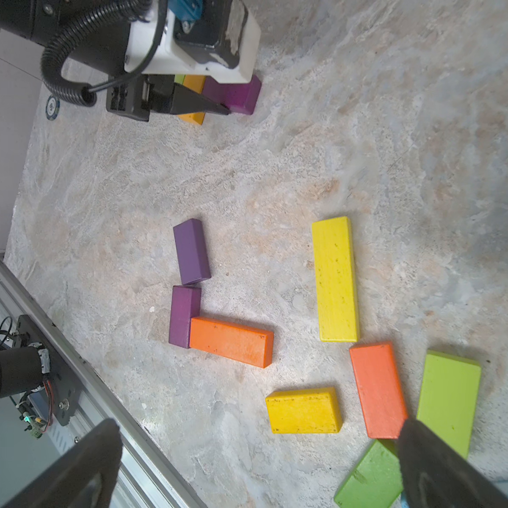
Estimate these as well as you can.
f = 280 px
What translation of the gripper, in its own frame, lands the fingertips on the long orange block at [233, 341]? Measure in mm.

Shift 26 millimeters left, 91 millimeters down and 152 millimeters forward.

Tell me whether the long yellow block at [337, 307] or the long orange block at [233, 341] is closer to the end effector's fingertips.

The long yellow block is nearer.

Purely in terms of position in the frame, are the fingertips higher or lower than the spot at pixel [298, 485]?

The fingertips are higher in the frame.

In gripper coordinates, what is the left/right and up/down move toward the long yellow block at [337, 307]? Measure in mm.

Go 60 millimeters right and 37 millimeters down.

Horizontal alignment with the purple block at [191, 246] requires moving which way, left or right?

That's left.

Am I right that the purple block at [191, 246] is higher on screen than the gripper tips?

Yes.

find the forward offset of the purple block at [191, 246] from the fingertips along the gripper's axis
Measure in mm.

Roughly 217 millimeters ahead of the tips.

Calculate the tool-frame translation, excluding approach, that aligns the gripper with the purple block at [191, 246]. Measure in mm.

The sideways and vertical offset from the gripper's axis to the purple block at [191, 246] is 75 millimeters left and 27 millimeters down.

